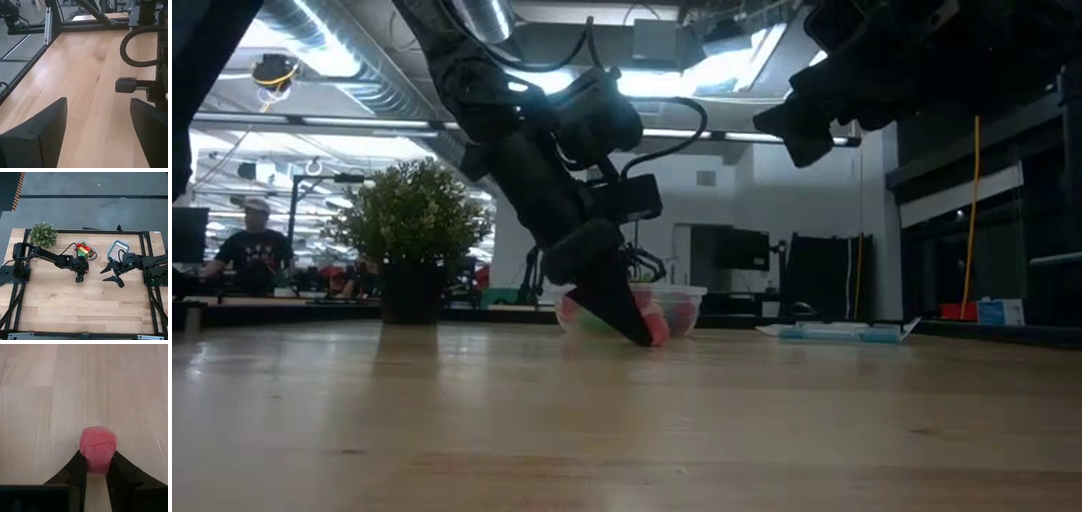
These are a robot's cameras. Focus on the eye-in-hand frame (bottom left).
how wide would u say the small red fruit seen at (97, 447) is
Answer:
About 2.1 cm.
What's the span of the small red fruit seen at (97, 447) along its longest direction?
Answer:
Roughly 2.9 cm.
